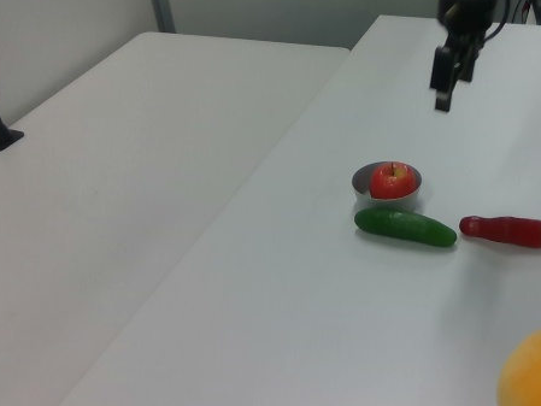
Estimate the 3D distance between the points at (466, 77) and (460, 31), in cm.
13.8
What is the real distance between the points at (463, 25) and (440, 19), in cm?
3.6
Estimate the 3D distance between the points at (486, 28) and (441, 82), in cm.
9.0
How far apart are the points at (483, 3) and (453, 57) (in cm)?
7.6
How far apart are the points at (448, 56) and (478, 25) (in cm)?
5.6
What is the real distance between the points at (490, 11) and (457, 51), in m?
0.07
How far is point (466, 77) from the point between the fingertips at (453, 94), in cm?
4.4
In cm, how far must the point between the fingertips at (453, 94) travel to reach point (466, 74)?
4.5
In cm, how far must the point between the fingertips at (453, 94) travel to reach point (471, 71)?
4.8
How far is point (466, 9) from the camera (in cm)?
93.8
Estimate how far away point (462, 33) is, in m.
0.96
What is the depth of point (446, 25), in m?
0.97
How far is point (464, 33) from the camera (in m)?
0.96
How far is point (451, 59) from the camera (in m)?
0.95
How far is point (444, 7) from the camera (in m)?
0.96
